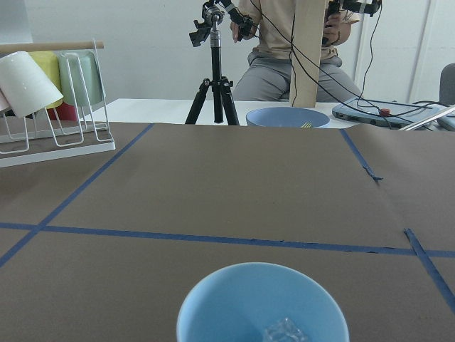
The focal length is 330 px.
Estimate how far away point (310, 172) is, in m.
0.494
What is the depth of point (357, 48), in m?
2.340
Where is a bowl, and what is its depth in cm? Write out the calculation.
Location: (275, 117)
Endpoints: (246, 116), (328, 118)
Size in pixels = sqrt((328 - 246)^2 + (118 - 116)^2) = 82 px
Physical size: about 19.6 cm
Depth = focal length * physical size / size in pixels = 330 * 19.6 / 82 = 78.9 cm
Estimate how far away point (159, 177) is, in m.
0.480
